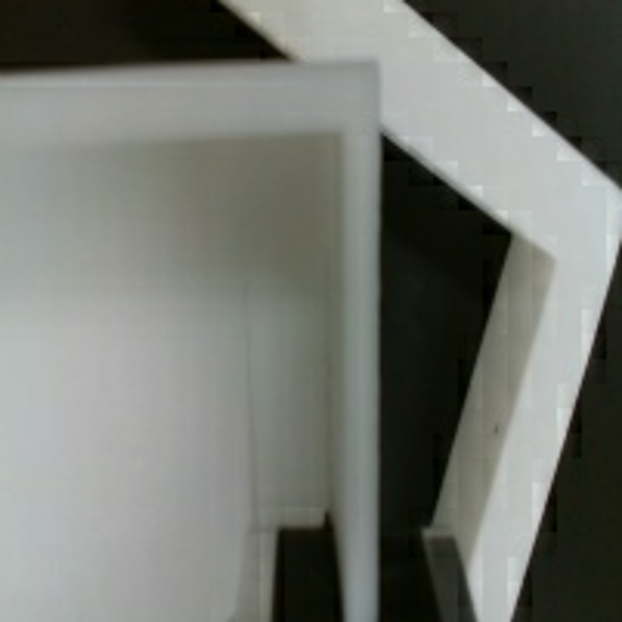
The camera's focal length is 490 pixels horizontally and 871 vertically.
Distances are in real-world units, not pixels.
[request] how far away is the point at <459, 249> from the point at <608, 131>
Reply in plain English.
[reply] Straight-line distance, the point at <608, 131> to the point at <459, 249>: 6.1 cm.
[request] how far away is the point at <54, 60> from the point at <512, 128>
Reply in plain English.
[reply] Straight-line distance, the point at <512, 128> to the point at <54, 60>: 14.9 cm.
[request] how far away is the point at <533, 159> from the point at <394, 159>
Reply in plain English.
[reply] Straight-line distance, the point at <394, 159> to the point at <533, 159>: 4.7 cm.
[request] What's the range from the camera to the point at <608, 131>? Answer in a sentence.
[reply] Looking through the camera, the point at <608, 131> is about 18.5 cm away.
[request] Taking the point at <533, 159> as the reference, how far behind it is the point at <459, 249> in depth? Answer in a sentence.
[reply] The extra depth of the point at <459, 249> over the point at <533, 159> is 3.1 cm.
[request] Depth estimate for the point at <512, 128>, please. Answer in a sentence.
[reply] The distance from the camera to the point at <512, 128> is 15.3 cm.
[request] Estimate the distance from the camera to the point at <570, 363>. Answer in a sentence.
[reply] Relative to the camera, the point at <570, 363> sits at a depth of 16.5 cm.
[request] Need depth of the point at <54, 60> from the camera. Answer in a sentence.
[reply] The distance between the lens and the point at <54, 60> is 16.3 cm.
